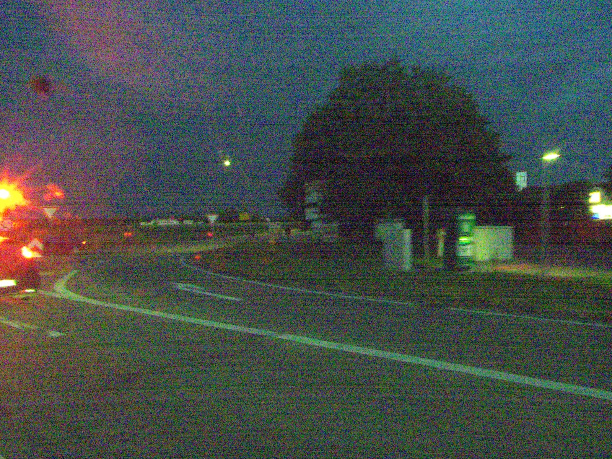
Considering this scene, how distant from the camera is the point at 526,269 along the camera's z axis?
1491 centimetres

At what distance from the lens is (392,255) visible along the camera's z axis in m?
15.8

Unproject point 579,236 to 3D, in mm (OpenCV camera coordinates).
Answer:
(21254, 478, 28055)

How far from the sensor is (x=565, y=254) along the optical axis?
23.7 meters

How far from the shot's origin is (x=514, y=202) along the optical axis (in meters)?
33.9

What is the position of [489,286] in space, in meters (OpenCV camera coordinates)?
(5.14, 1.53, 10.21)

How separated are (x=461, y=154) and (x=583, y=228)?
1426 centimetres

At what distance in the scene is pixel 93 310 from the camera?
7.97 meters

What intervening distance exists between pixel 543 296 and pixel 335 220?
19.5 meters

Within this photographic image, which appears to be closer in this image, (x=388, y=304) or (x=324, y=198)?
(x=388, y=304)

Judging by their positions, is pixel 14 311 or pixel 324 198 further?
pixel 324 198

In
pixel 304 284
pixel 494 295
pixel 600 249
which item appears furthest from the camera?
pixel 600 249

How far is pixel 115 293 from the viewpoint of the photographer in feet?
33.5

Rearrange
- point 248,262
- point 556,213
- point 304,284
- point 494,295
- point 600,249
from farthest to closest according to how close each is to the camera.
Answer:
point 556,213 → point 600,249 → point 248,262 → point 304,284 → point 494,295

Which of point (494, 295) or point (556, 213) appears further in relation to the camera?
point (556, 213)

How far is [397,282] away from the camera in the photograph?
35.6 ft

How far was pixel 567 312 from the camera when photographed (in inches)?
273

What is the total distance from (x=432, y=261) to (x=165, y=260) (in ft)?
49.0

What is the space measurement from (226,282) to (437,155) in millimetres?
14622

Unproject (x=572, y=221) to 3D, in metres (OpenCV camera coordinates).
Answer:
(21.09, -0.60, 28.56)

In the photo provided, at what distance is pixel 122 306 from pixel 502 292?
8941mm

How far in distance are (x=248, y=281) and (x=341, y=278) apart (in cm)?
318

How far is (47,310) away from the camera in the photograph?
312 inches
